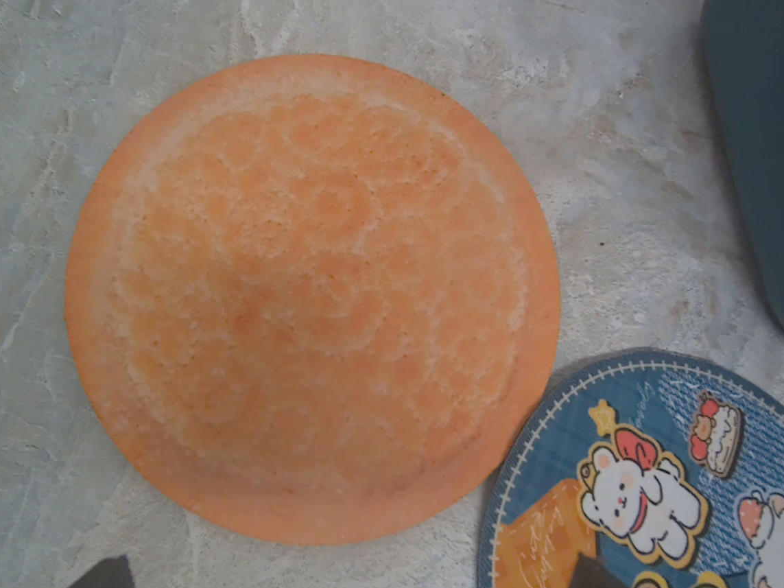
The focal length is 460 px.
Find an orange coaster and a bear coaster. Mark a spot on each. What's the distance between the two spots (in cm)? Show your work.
Orange coaster: at (312, 306), depth ≈ 18.8 cm
Bear coaster: at (664, 472), depth ≈ 19.4 cm
Offset across the image ≈ 16.2 cm
Depth offset = 19.4 - 18.8 = 0.6 cm
Total distance = sqrt(offset across the image^2 + depth offset^2) = sqrt(16.2^2 + 0.6^2) = 16.2 cm
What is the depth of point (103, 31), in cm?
21.8
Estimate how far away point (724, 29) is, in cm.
23.1
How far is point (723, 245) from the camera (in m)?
0.226
